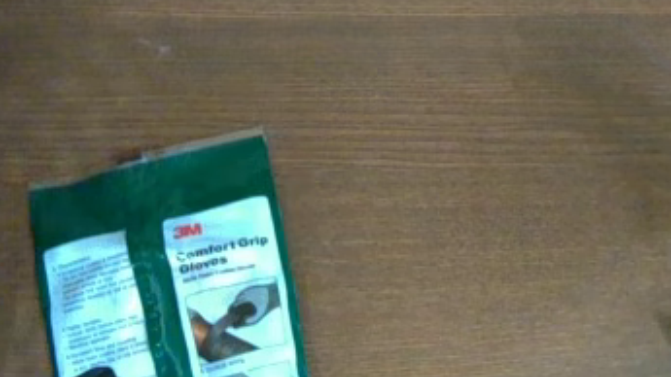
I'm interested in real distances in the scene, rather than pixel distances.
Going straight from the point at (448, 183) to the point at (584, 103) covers 4 inches.
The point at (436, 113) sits 16 inches from the camera.
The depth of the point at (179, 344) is 14 inches.
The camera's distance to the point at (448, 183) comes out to 15 inches.
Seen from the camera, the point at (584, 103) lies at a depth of 15 inches.
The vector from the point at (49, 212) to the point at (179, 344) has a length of 5 inches.
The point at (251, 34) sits 17 inches from the camera.
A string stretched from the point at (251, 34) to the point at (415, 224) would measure 6 inches.
